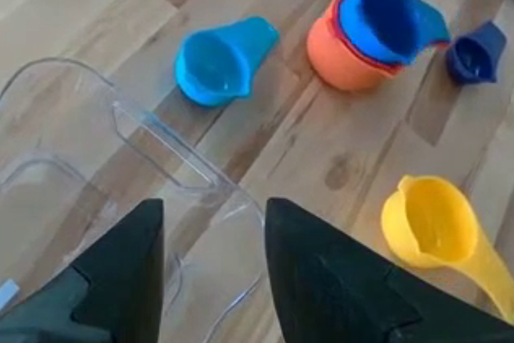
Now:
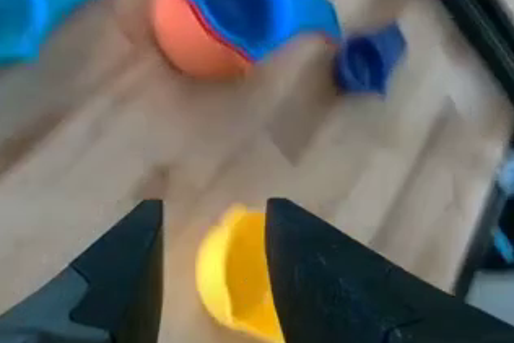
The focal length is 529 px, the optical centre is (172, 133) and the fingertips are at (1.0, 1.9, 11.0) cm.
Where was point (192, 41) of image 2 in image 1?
[347, 67]
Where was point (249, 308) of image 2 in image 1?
[431, 245]
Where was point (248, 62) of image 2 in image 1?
[391, 74]
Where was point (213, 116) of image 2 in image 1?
[367, 117]
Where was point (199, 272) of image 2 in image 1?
[384, 225]
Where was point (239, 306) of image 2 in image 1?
[424, 245]
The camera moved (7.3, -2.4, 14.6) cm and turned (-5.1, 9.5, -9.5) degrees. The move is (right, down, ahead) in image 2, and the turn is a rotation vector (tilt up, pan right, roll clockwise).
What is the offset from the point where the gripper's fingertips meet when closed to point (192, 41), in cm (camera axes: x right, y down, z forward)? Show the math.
In image 1: (347, 67)
Lens distortion: small
With the camera's turn undone = (347, 67) rotated by (5.1, -9.5, 9.5) degrees = (268, 44)
Shift in x = 268 - 192 = 76 px
Pixels from centre = 268 - 172 = 96 px
Depth = (focal length * move right - pixels from centre * move ahead) / shift = (529 * 7.3 - 96 * 14.6) / 76 = (3861.7 - 1401.6) / 76 = 2460.1 / 76 = 32.4 cm
Right of the camera = (x - centre x) * depth / focal length = (192 - 172) * 32.4 / 529 = 1.2 cm
Down from the camera = (y - centre y) * depth / focal length = (41 - 133) * 32.4 / 529 = -5.6 cm
From the fingertips = (right, down, depth) - fingertips = (1.2, -5.6, 32.4) - (1.0, 1.9, 11.0) = (0.2, -7.5, 21.4) cm
Between the fingers? no
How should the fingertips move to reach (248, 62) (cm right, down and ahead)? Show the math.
In image 1: (391, 74)
Lens distortion: small
With the camera's turn undone = (391, 74) rotated by (5.1, -9.5, 9.5) degrees = (306, 59)
Shift in x = 306 - 248 = 58 px
Pixels from centre = 306 - 172 = 134 px
Depth = (focal length * move right - pixels from centre * move ahead) / shift = (529 * 7.3 - 134 * 14.6) / 58 = (3861.7 - 1956.4) / 58 = 1905.3 / 58 = 32.9 cm
Right of the camera = (x - centre x) * depth / focal length = (248 - 172) * 32.9 / 529 = 4.7 cm
Down from the camera = (y - centre y) * depth / focal length = (62 - 133) * 32.9 / 529 = -4.4 cm
From the fingertips = (right, down, depth) - fingertips = (4.7, -4.4, 32.9) - (1.0, 1.9, 11.0) = (3.7, -6.3, 21.9) cm
Between the fingers? no
